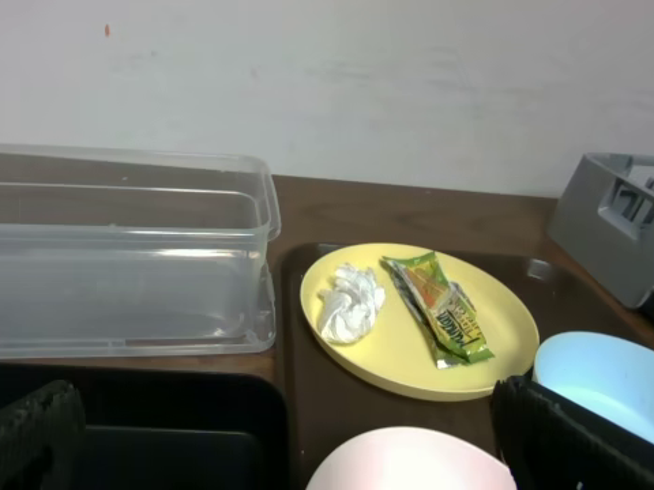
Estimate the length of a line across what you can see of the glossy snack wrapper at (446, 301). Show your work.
Real size ≈ 4.6 cm
Opposite edges: (416, 317), (464, 293)
Size in pixels = √((464 − 416)² + (317 − 293)²) = 54 px
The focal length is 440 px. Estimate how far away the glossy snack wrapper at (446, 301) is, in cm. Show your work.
Distance = focal length × real size / size in pixels = 440 × 4.6 / 54 = 37.5 cm
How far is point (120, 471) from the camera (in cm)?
23.8
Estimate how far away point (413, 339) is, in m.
0.343
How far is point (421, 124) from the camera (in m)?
0.571
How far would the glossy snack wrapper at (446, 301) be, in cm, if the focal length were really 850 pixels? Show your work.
Distance = focal length × real size / size in pixels = 850 × 4.6 / 54 = 72.4 cm
